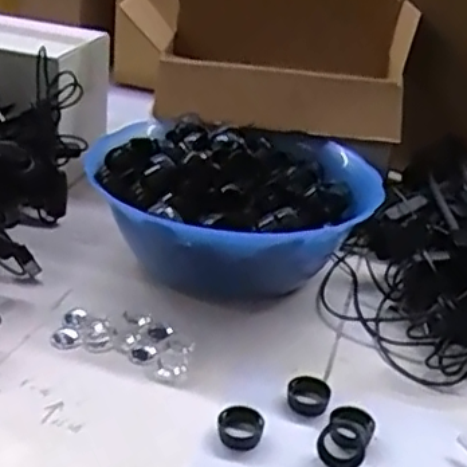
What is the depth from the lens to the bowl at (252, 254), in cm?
63.4
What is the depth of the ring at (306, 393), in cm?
50.1
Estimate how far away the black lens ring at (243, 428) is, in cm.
46.9
